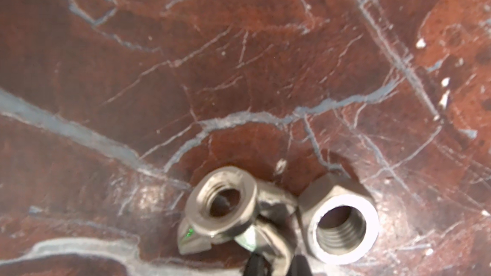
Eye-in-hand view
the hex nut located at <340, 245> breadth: 2.5cm
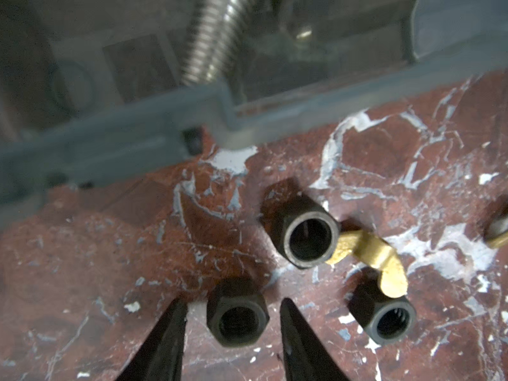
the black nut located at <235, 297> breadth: 2.5cm
